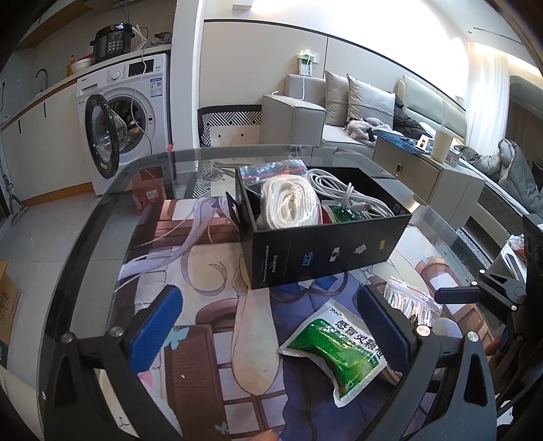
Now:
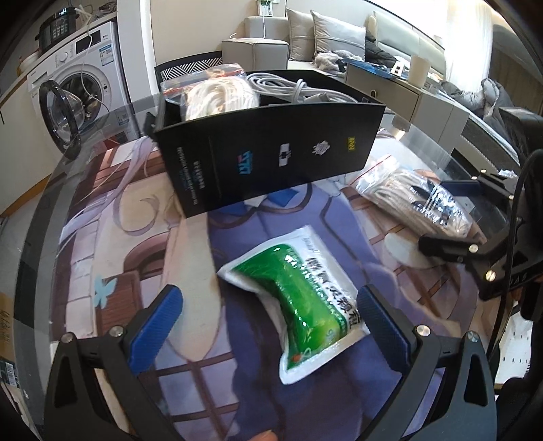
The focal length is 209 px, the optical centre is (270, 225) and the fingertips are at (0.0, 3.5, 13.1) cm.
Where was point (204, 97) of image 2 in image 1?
[279, 194]
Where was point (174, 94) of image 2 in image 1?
[250, 181]
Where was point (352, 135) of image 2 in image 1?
[384, 239]
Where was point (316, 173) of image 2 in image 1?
[352, 265]
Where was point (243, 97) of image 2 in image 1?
[310, 201]
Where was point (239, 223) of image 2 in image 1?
[294, 300]
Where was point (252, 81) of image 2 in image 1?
[312, 178]
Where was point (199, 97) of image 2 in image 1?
[275, 194]
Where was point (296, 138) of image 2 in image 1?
[345, 243]
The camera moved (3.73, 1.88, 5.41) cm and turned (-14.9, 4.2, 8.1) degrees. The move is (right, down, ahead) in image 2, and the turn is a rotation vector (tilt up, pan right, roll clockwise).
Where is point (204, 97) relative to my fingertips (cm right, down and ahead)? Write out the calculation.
Same point in image 1: (279, 194)
Lens distortion: too large to triangulate
Depth by eye: about 13.2 cm
Right of the camera: about -5.1 cm
Down from the camera: about -9.8 cm
Offset = (right, down, depth) - fingertips = (-5.1, -9.8, 13.2) - (0.0, 3.5, 13.1) = (-5.1, -13.3, 0.1) cm
Between the fingers? no
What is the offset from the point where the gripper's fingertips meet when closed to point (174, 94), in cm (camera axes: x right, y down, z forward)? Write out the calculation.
Same point in image 1: (250, 181)
Lens distortion: too large to triangulate
Depth by eye: about 13.7 cm
Right of the camera: about -8.1 cm
Down from the camera: about -11.1 cm
Offset = (right, down, depth) - fingertips = (-8.1, -11.1, 13.7) - (0.0, 3.5, 13.1) = (-8.1, -14.6, 0.6) cm
Between the fingers? no
